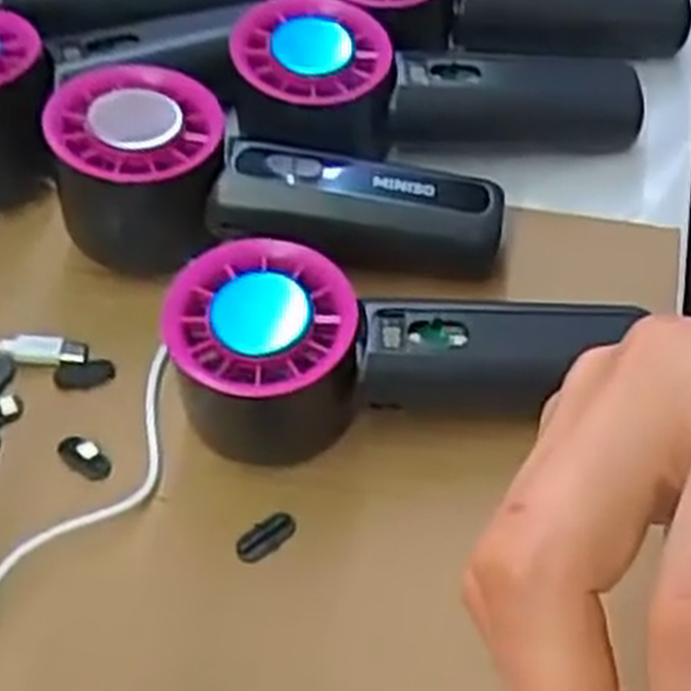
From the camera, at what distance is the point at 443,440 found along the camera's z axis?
0.359 m

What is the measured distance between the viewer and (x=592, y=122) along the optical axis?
439 millimetres

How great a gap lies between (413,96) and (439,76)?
1.3 cm

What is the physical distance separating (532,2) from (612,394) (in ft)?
1.062

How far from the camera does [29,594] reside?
33.7 cm

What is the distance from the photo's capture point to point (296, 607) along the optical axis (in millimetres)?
349

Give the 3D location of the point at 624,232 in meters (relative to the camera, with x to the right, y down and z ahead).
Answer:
(0.112, -0.045, 0.432)

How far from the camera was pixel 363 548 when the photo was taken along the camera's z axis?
353 millimetres

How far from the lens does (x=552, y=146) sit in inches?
17.53

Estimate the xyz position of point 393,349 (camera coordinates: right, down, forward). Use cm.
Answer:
(1.6, 0.1, 35.6)

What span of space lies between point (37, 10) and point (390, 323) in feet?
0.667

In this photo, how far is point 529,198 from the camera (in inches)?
16.99

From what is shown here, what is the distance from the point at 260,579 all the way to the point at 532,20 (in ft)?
0.834

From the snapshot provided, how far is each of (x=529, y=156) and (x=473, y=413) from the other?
13.0 cm

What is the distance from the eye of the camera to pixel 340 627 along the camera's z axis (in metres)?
0.348

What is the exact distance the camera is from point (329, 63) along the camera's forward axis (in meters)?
0.407

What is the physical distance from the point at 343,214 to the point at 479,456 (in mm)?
101

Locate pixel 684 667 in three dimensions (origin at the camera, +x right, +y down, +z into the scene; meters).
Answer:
(0.044, 0.042, 0.140)
